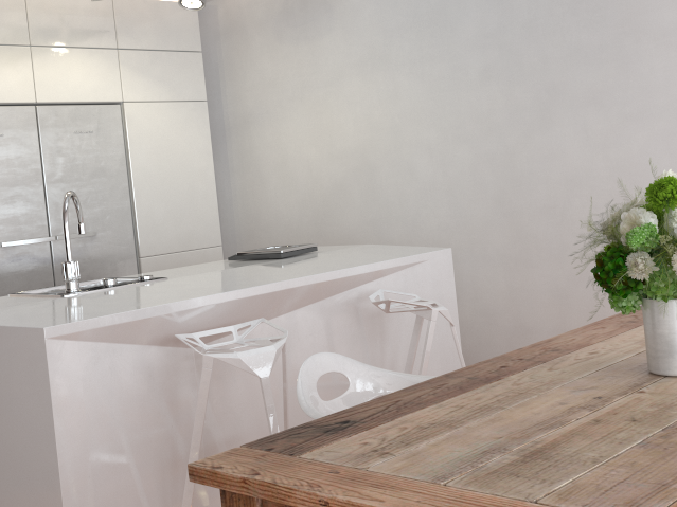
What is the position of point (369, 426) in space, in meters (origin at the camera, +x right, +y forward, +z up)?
(0.06, 1.90, -0.34)

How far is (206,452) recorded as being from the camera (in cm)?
346

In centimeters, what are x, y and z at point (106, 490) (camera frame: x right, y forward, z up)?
(-75, 305, -77)

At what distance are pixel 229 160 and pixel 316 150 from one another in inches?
31.2

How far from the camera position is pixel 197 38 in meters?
5.77

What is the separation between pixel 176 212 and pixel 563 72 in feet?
7.92

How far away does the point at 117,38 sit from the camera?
5332 mm

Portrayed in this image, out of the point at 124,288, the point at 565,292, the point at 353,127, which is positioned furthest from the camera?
the point at 353,127

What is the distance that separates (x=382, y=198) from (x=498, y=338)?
3.32 ft

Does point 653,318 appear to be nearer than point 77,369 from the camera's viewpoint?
Yes

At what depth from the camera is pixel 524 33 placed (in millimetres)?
4565

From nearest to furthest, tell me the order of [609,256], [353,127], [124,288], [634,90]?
[609,256] → [124,288] → [634,90] → [353,127]

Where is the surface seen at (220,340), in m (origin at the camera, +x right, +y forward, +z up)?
(-0.44, 3.51, -0.32)

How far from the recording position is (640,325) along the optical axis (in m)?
2.74

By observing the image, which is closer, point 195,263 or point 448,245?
point 448,245

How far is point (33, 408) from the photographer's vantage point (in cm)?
291

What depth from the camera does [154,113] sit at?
18.1ft

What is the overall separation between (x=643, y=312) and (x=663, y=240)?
0.23 metres

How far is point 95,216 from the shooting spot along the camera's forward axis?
5218mm

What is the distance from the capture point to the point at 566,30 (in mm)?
4424

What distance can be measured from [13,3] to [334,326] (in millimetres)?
2551

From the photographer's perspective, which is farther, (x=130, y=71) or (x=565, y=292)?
(x=130, y=71)

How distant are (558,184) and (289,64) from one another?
1.92 m
